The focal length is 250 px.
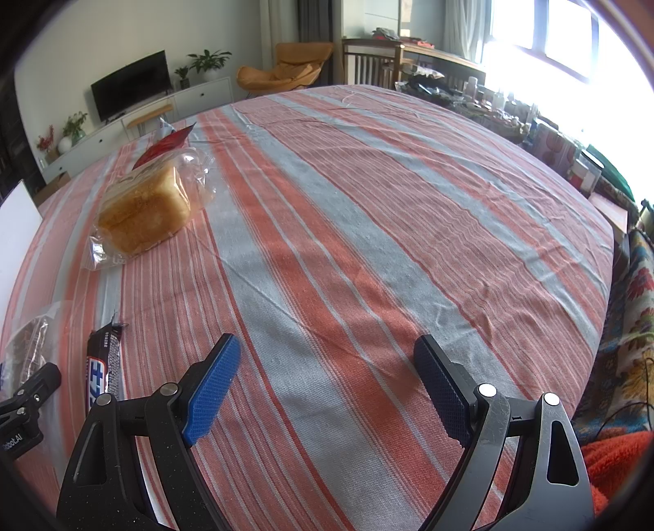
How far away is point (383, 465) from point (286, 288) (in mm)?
105

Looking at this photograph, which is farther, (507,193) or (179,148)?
(507,193)

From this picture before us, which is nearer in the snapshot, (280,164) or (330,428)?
(330,428)

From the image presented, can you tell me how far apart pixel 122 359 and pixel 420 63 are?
304.9 centimetres

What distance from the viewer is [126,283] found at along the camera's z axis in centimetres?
14.6

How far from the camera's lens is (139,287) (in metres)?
0.14

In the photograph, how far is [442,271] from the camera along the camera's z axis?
5.83 inches

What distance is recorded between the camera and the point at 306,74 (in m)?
1.44

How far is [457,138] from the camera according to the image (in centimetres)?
30.8

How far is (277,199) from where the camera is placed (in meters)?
0.20

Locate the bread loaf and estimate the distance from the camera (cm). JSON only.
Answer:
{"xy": [147, 208], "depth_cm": 14.6}

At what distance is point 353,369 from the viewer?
111 mm

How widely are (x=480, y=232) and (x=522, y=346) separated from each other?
0.319 feet

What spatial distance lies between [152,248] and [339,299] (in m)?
0.15

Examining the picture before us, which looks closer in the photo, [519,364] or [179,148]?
[519,364]

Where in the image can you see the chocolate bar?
(102, 368)

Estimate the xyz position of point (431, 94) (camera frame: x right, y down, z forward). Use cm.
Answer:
(34.7, -56.6, 61.0)

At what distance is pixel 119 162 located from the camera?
0.31 metres

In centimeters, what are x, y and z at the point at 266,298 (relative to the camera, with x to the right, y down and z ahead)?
(-3.2, 1.5, 13.7)
